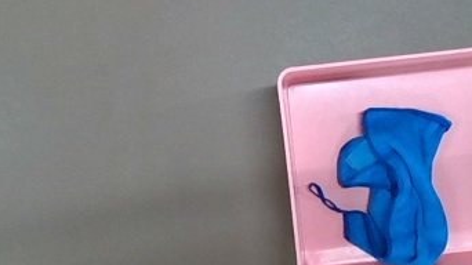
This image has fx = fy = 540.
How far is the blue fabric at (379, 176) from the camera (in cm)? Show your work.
Actual span ≈ 16.7 cm
Edges: (377, 258), (381, 107)
Apparent span = √((381 − 377)² + (258 − 107)²) = 151 px
Depth = focal length × actual span / apparent span = 540 × 16.7 / 151 = 59.7 cm
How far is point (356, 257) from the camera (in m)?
0.632
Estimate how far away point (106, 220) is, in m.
0.631
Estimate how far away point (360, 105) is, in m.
0.599
